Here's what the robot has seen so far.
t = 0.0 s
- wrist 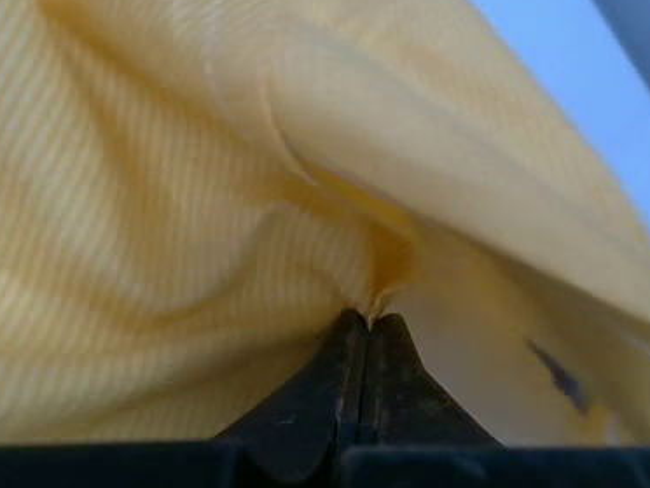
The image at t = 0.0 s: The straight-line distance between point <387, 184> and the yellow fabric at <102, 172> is 0.06 meters.
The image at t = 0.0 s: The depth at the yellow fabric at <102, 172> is 0.16 meters.
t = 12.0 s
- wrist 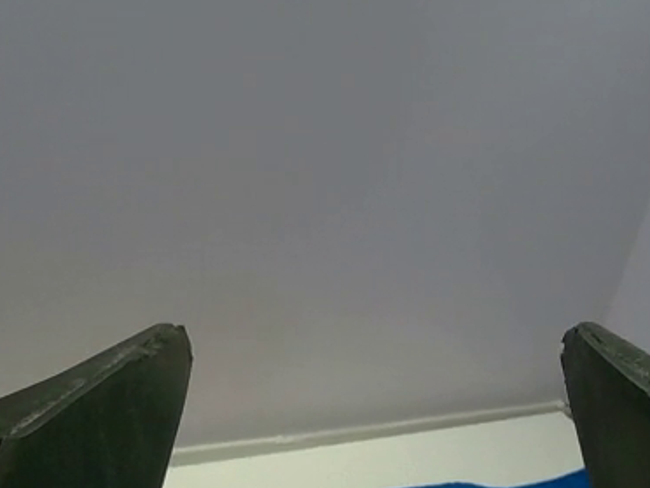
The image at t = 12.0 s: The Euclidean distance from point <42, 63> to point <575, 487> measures 0.68 meters.
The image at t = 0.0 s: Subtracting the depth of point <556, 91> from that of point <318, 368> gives -0.41 meters.
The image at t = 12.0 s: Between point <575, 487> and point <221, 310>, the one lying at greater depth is point <221, 310>.
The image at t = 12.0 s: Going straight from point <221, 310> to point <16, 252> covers 0.23 meters.
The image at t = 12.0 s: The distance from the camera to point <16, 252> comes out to 0.73 meters.
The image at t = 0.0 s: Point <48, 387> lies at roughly 0.14 meters from the camera.
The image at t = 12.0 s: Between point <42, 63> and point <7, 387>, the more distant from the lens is point <7, 387>.
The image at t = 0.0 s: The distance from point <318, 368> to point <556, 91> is 0.47 meters.
